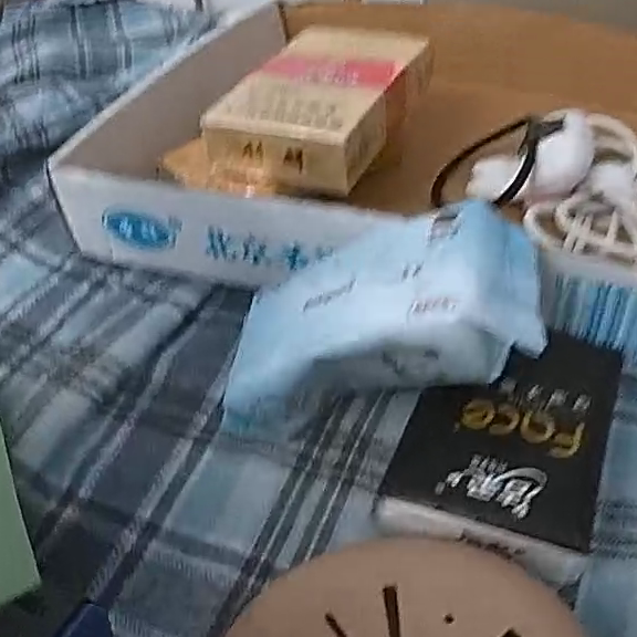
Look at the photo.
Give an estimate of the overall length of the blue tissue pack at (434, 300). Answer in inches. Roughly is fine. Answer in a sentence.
The object referred to as the blue tissue pack at (434, 300) is roughly 3 inches long.
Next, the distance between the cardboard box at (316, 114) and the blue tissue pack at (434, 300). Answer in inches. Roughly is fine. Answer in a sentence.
The real-world distance between the cardboard box at (316, 114) and the blue tissue pack at (434, 300) is approximately 4 inches.
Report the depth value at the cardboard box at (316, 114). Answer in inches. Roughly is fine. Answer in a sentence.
Along the camera's viewing axis, the cardboard box at (316, 114) is 8 inches out.
